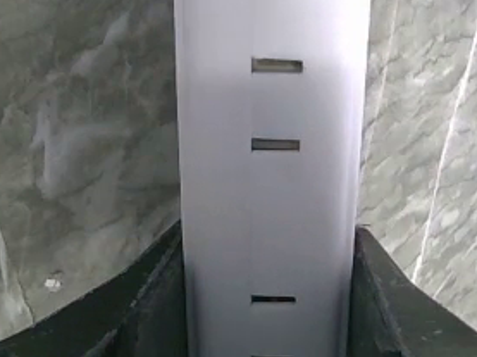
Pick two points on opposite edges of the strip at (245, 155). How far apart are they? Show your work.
Actual size ~ 2.9 cm
Endpoints: (179, 155), (359, 155)
Size in pixels = 359 - 179 = 180 px
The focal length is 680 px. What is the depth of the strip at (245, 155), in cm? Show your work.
Depth = focal length * actual size / size in pixels = 680 * 2.9 / 180 = 11.0 cm
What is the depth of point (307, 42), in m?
0.103
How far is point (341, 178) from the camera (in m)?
0.111
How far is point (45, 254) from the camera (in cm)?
16.6
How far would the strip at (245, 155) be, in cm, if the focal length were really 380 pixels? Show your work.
Depth = focal length * actual size / size in pixels = 380 * 2.9 / 180 = 6.1 cm
